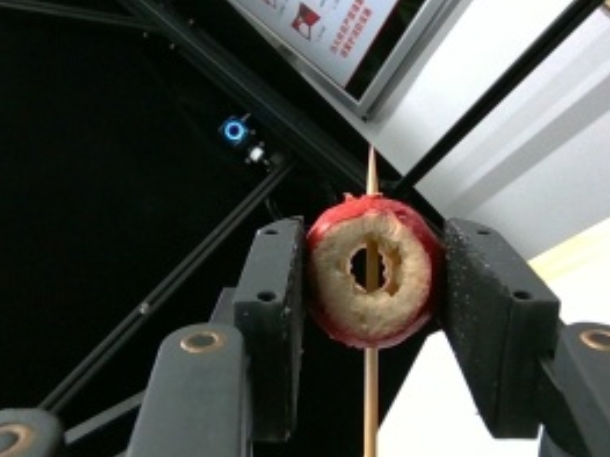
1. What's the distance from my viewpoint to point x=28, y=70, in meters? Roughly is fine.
The depth is 1.4 meters.
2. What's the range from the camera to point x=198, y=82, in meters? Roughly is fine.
That's 1.5 meters.
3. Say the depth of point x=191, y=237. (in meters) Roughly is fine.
It's roughly 1.4 meters from the lens.
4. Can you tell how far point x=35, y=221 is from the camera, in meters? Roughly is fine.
About 1.3 meters.
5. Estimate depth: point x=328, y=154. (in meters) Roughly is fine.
1.5 meters.
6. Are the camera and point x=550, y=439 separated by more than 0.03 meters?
Yes
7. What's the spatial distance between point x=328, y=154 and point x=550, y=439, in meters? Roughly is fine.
It's about 1.4 meters.
